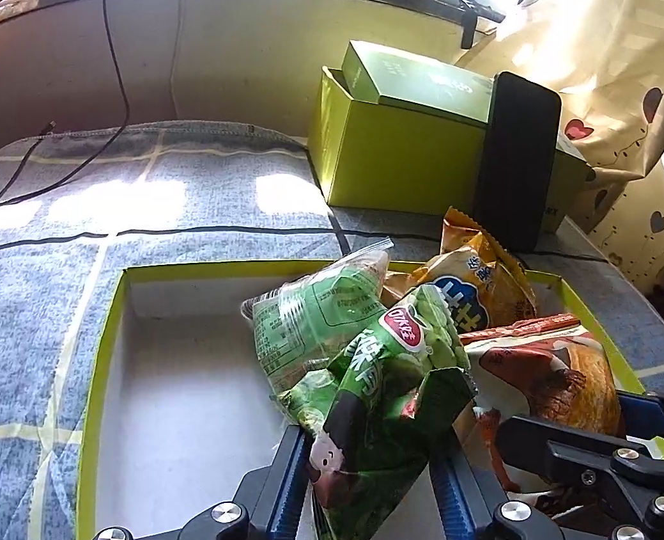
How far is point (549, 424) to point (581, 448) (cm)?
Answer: Around 1.4cm
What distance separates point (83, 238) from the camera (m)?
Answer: Around 0.245m
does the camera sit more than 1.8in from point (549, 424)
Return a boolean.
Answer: True
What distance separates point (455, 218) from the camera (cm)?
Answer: Around 21.0cm
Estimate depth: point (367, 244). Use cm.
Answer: Around 28.9cm
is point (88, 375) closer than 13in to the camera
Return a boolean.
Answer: True
